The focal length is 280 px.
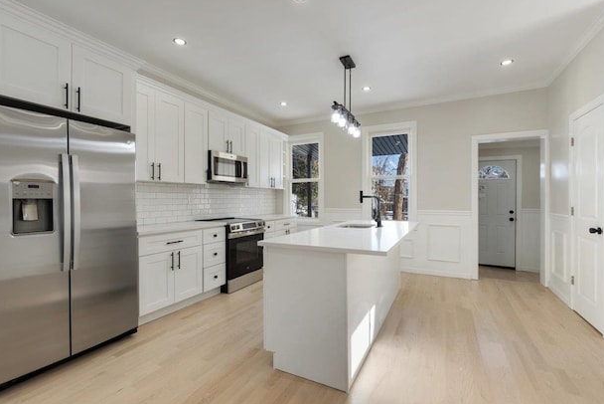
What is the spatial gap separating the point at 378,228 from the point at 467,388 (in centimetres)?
146

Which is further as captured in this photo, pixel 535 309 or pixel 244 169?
pixel 244 169

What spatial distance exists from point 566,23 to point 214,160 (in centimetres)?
385

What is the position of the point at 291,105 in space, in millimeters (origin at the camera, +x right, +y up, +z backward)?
(-176, 1600, -4745)

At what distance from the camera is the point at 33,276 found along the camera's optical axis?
6.04ft

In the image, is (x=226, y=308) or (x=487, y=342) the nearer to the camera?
(x=487, y=342)

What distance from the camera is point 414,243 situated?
4589 mm

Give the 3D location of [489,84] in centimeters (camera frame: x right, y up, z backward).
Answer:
(254, 160, -390)

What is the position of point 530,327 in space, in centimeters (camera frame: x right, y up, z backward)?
(211, -116, -264)

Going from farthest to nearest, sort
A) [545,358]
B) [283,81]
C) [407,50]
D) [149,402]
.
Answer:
[283,81], [407,50], [545,358], [149,402]

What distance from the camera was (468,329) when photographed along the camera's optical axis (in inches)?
103

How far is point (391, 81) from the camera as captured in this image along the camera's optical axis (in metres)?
3.75

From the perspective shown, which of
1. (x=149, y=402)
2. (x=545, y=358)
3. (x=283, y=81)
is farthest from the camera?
(x=283, y=81)

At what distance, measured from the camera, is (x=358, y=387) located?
1.79m

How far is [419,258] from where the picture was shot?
4.56 m

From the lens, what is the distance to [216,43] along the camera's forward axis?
2.80 m

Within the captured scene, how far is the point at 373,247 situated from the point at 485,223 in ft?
14.9

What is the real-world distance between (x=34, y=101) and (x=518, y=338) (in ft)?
13.9

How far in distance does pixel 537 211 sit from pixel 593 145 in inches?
97.7

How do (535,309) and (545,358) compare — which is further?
(535,309)

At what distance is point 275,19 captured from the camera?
2.43 meters

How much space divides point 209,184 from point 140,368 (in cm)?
257

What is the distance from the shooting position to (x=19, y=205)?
1822 mm
